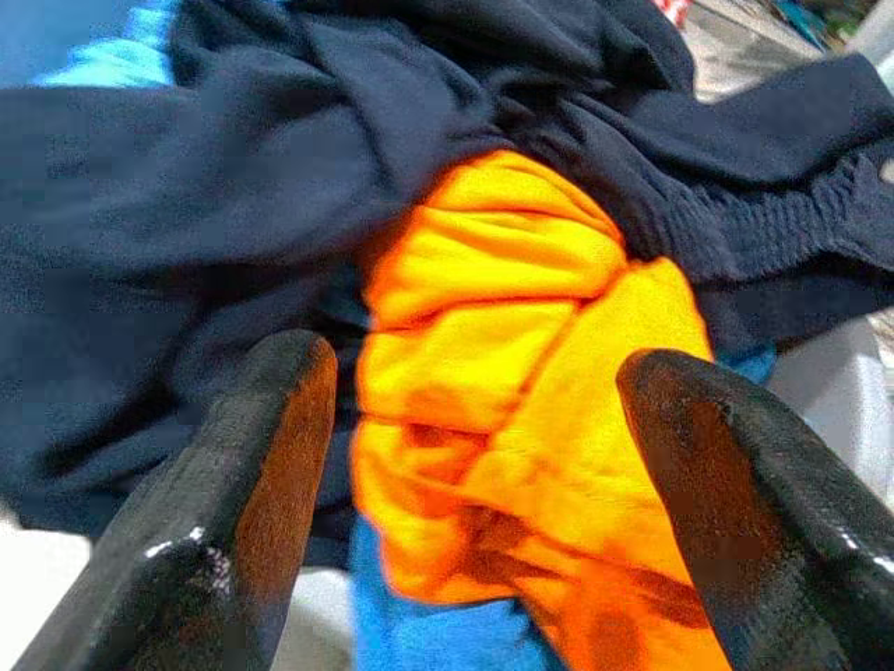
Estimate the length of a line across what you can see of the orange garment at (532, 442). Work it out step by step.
Real span ~ 15.5 cm
Edges: (516, 154), (543, 630)
Span in the image = sqrt((543 - 516)**2 + (630 - 154)**2) = 477 px
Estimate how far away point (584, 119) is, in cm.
24.5
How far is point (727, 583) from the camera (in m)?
0.073
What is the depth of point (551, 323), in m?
0.171
